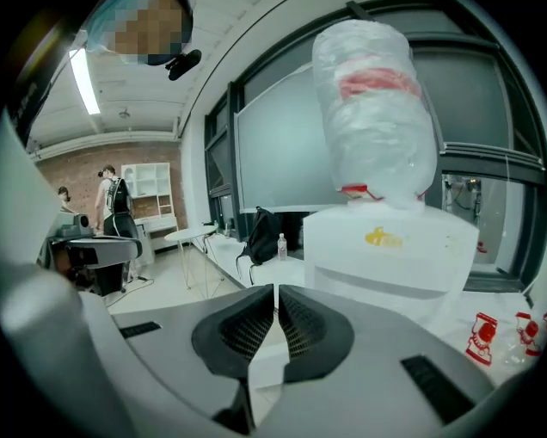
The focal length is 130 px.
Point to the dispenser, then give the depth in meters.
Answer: (385, 256), 0.17 meters
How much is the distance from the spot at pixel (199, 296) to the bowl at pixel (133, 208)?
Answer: Not in this picture
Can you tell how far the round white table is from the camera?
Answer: Approx. 1.10 meters
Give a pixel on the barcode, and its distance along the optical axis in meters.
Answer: Can't see any barcode
